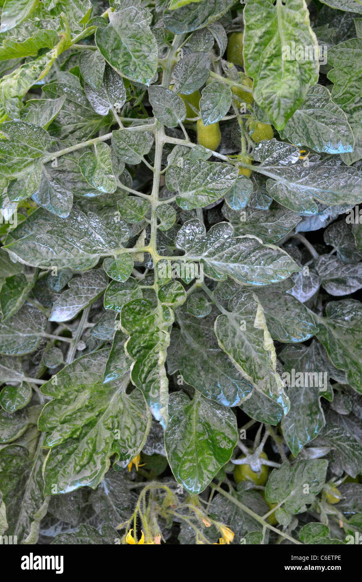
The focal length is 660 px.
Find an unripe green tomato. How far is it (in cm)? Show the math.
Position in the image: (251, 474)
Endpoints: (233, 473), (268, 472)
Apparent span = √((268 − 233)² + (473 − 472)²) = 35 px
True span ≈ 2.7 cm
Distance from the camera = focal length × true span ÷ apparent span = 660 × 2.7 ÷ 35 = 50.9 cm
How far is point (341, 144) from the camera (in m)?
0.418
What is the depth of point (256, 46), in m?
0.353
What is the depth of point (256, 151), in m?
0.437
